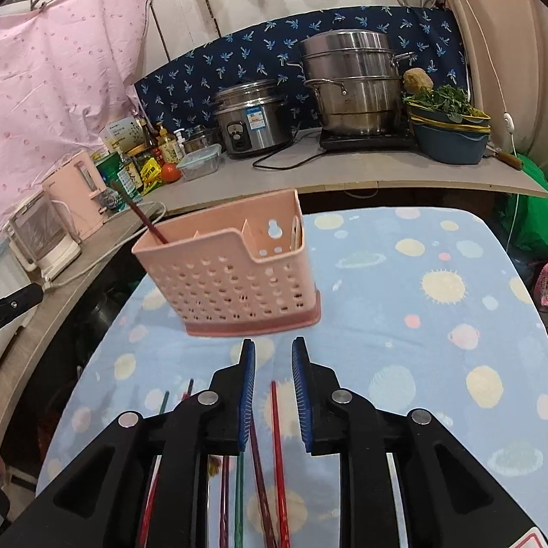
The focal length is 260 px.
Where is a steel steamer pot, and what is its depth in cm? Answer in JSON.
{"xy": [351, 73], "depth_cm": 48.4}
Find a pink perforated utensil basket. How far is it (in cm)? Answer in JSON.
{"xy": [229, 275], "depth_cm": 25.9}
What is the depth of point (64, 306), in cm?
38.5
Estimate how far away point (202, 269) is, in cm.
25.8
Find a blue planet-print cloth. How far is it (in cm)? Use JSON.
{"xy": [431, 320], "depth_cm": 25.8}
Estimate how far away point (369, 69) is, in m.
0.465
